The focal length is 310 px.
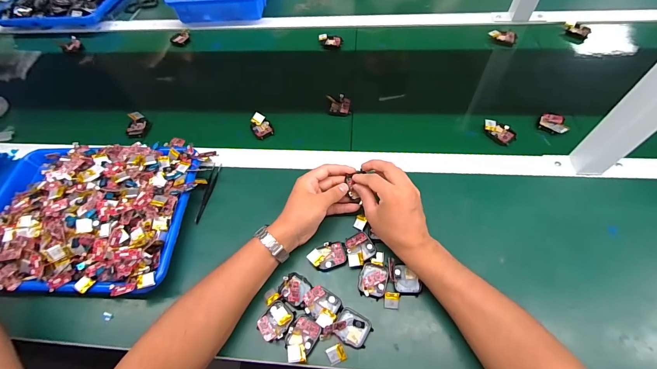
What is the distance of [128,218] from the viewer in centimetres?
44.4

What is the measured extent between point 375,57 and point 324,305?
0.878 meters

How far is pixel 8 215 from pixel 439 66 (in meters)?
1.115

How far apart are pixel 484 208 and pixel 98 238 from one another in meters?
0.562

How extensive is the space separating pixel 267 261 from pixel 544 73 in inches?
30.59

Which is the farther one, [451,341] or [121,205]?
[121,205]

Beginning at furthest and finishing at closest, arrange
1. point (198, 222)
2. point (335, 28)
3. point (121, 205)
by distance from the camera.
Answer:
point (335, 28) → point (198, 222) → point (121, 205)

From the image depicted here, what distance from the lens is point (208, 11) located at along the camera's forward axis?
30.54 inches

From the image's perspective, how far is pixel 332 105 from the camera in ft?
2.011

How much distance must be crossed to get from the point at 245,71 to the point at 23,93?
2.564 feet

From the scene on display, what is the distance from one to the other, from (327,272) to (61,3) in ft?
3.277

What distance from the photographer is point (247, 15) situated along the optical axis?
30.69 inches

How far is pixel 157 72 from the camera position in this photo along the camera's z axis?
114.0cm

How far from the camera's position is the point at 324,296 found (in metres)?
0.421

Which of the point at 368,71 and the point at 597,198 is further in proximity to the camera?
the point at 368,71

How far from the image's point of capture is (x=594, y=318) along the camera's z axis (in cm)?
39.2

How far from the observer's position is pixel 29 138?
2.222 ft

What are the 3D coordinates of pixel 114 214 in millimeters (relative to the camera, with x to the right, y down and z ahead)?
(-301, 43, 434)

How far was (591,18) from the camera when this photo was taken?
658 mm

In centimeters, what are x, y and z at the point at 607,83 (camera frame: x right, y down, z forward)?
(59.4, -21.6, 65.8)

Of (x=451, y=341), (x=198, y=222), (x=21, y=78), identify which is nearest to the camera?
(x=451, y=341)

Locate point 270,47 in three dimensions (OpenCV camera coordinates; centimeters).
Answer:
(-14.7, -34.7, 78.1)

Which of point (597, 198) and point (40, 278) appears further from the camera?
point (597, 198)
